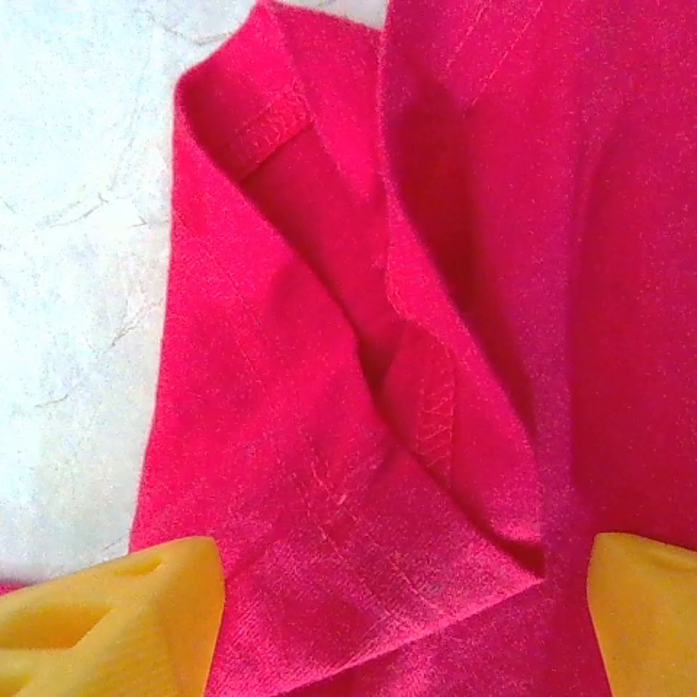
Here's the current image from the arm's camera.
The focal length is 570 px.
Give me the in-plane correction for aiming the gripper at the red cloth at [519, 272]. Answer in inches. Right by 0.7in / up by 1.7in.
